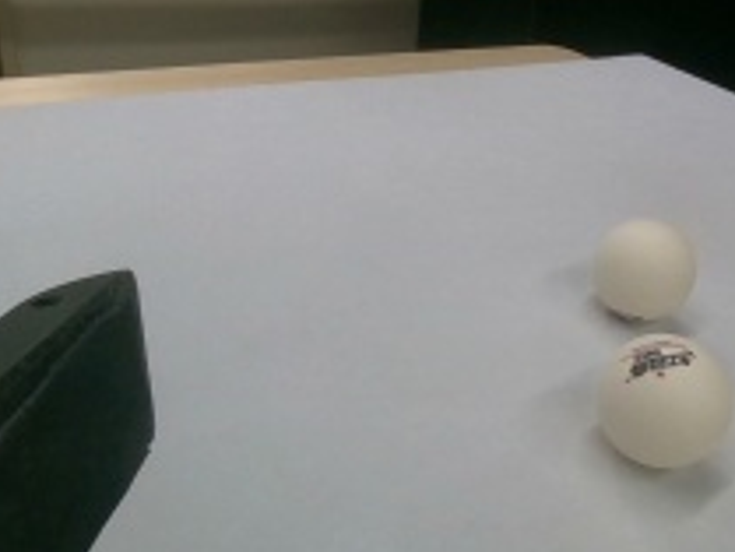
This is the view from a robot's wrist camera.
Depth reading at the point at (240,216), in meters?
0.335
The point at (283,96) nearer to the lens than the point at (254,26)? True or false?
True
Hey, which is nearer the camera, the point at (553,276) or the point at (480,465)?
point at (480,465)
